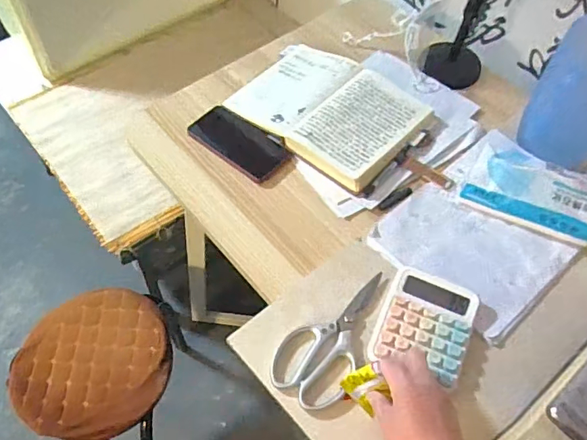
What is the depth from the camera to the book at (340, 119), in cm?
81.7
